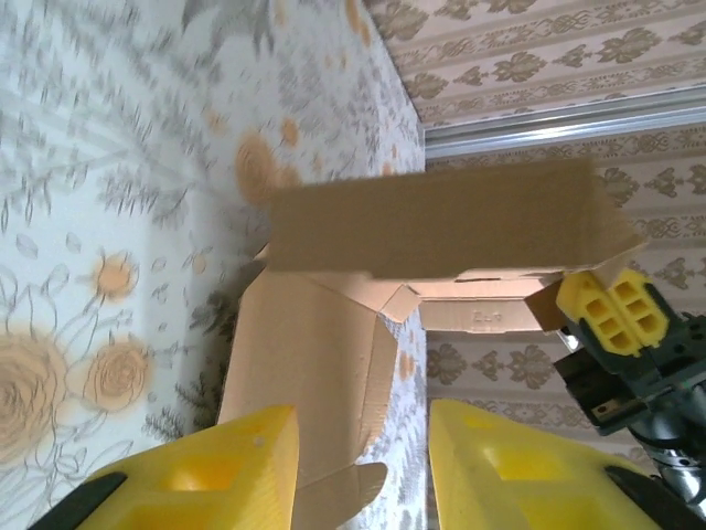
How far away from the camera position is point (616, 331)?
264 millimetres

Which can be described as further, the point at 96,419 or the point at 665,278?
the point at 665,278

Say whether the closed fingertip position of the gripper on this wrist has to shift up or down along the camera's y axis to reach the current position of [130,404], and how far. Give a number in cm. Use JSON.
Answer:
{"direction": "down", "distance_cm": 2.2}

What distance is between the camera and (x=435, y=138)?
0.773m

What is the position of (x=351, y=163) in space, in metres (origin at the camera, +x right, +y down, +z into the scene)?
(-0.005, -0.098, 0.413)

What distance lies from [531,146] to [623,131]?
0.140m

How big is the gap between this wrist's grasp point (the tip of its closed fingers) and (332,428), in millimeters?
255

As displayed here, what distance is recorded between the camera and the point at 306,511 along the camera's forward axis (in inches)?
11.24

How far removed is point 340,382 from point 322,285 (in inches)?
3.44

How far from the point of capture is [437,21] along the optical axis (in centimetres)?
52.0

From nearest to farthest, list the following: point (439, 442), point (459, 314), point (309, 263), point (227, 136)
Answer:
point (439, 442), point (309, 263), point (227, 136), point (459, 314)

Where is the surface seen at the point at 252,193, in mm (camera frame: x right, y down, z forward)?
(-63, -43, 258)

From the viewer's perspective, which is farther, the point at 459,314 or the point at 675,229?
the point at 675,229

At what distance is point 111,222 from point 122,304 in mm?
33

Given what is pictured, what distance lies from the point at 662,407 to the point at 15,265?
0.341 meters

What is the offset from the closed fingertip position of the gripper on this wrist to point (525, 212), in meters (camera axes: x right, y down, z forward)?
(0.061, -0.054, 0.067)

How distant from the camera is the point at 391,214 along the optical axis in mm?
176

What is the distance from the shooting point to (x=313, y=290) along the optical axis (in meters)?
0.297

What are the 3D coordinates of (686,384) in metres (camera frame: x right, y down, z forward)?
(0.201, 0.072, 0.259)

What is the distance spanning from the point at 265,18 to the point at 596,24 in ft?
1.468

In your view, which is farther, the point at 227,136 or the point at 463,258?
the point at 227,136

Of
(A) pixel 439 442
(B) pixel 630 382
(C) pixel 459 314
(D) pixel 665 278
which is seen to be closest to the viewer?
(A) pixel 439 442

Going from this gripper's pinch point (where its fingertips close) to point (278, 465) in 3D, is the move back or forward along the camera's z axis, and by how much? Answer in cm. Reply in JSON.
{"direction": "back", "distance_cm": 1.9}

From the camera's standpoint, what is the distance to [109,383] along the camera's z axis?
0.164 m

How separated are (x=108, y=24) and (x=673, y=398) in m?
0.356

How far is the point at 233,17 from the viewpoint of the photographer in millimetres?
248

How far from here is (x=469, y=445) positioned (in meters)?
0.070
